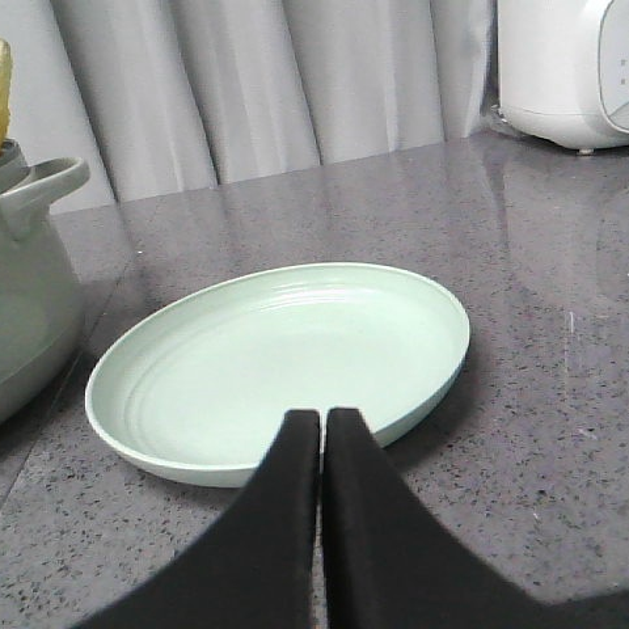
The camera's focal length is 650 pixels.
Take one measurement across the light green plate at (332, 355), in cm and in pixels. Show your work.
True size ≈ 18.8 cm
Endpoints: (91, 423), (467, 318)
Size in pixels = sqrt((467 - 91)^2 + (423 - 318)^2) = 390 px
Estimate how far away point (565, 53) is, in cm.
59.5
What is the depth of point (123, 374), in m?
0.36
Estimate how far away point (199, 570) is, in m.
0.07
